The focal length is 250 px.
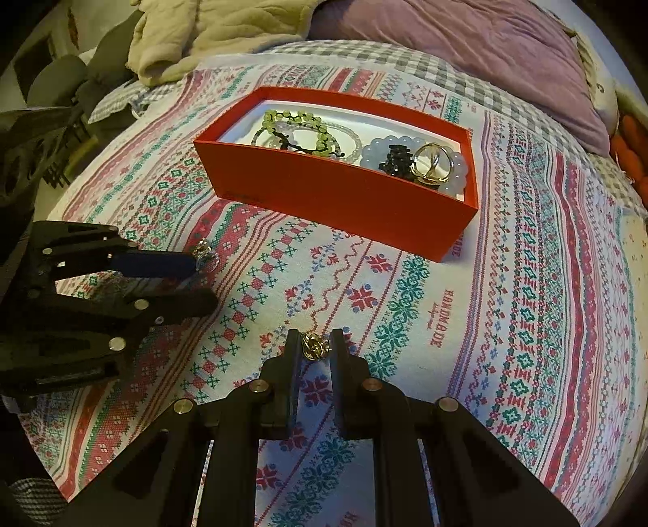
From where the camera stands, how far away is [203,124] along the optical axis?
0.240 metres

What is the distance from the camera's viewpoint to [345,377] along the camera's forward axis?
0.266 ft

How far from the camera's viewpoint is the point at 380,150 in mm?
146

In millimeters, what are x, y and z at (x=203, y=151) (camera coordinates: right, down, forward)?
(-79, -85, 145)

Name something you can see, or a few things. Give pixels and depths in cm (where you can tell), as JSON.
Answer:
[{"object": "pale blue bead bracelet", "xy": [459, 166]}, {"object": "box", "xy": [336, 195], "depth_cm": 14.3}, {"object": "purple pillow", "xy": [465, 45]}, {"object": "beige quilt", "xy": [210, 28]}]

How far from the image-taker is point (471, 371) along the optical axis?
0.387ft

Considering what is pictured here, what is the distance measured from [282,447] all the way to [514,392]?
14.4cm

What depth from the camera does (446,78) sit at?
0.258 metres

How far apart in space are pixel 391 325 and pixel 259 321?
0.248 ft

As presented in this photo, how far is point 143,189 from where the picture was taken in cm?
19.1

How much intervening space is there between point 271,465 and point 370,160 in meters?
0.188

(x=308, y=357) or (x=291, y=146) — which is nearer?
(x=308, y=357)

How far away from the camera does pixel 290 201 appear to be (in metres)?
0.161

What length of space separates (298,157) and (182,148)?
17.8cm

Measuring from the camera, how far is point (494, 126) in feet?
0.694

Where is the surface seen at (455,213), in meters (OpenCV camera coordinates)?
(0.074, -0.033, 0.117)

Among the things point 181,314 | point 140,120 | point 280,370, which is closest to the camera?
point 280,370

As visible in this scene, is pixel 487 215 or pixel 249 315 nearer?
pixel 249 315
